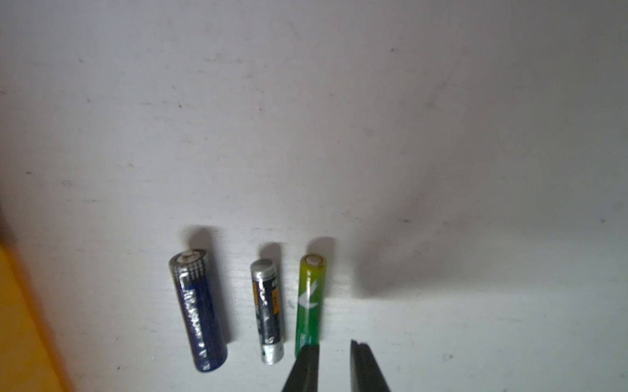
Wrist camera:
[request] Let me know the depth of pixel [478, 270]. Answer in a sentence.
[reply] Pixel [478, 270] lies at roughly 9.8 centimetres from the camera.
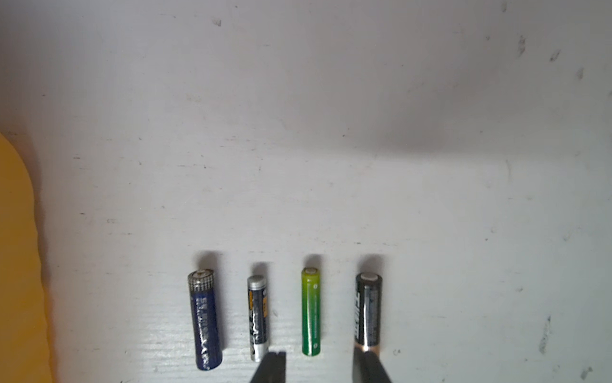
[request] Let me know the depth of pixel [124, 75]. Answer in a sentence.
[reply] Pixel [124, 75] lies at roughly 15.9 centimetres from the camera.
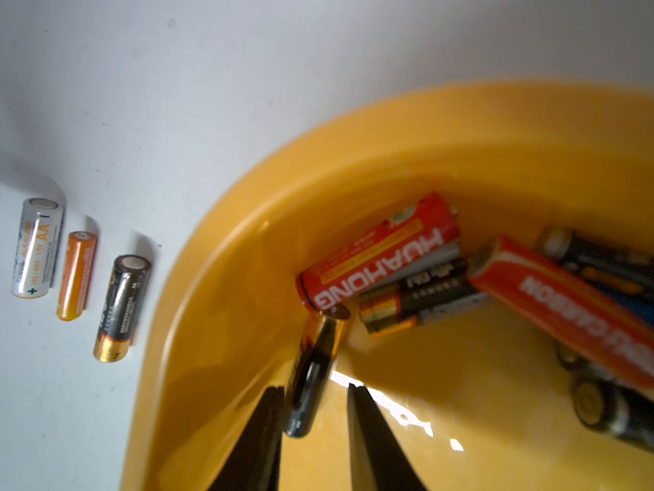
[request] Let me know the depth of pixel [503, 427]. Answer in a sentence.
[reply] Pixel [503, 427] lies at roughly 9.9 centimetres from the camera.
